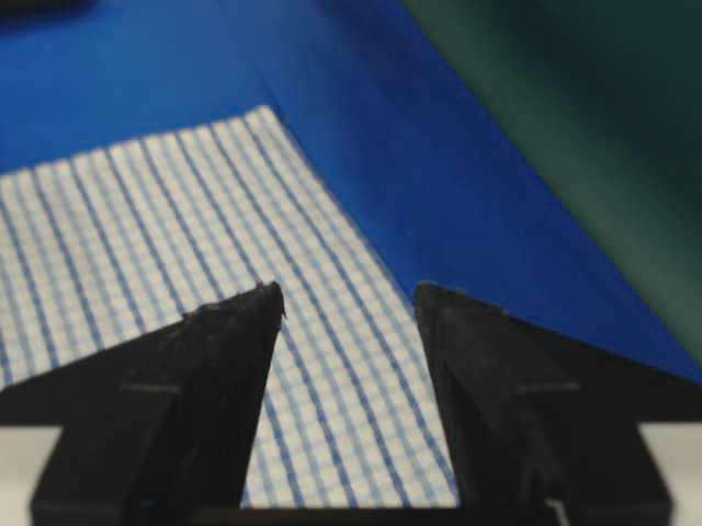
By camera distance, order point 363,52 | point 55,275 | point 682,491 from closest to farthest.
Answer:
point 682,491, point 55,275, point 363,52

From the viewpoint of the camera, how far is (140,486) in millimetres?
78

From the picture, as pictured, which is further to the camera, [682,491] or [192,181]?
[192,181]

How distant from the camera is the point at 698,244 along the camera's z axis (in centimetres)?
45.1

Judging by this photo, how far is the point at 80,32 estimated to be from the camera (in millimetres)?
633

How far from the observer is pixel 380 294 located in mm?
473

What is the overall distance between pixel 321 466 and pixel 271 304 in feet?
0.900

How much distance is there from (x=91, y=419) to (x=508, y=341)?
61 mm

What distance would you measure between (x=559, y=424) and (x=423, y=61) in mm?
598

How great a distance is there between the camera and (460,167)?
55.7 cm

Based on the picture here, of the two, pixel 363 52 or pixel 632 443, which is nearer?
pixel 632 443

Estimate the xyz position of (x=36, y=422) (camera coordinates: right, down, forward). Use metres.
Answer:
(-0.034, 0.017, 0.079)

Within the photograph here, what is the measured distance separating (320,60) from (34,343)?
13.66 inches

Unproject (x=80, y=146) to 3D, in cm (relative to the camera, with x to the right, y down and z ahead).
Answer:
(-20.3, -9.7, 54.3)

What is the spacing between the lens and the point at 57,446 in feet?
0.255

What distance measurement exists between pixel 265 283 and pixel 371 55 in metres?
0.274

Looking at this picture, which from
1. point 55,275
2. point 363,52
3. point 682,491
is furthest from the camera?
point 363,52

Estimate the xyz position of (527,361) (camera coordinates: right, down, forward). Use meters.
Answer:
(0.025, 0.012, 0.099)

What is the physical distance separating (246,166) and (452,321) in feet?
1.437

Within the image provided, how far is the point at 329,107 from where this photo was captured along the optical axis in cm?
59.1

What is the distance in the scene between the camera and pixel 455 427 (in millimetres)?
127

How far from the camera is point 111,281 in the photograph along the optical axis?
465 millimetres

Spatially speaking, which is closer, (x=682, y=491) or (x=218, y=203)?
(x=682, y=491)
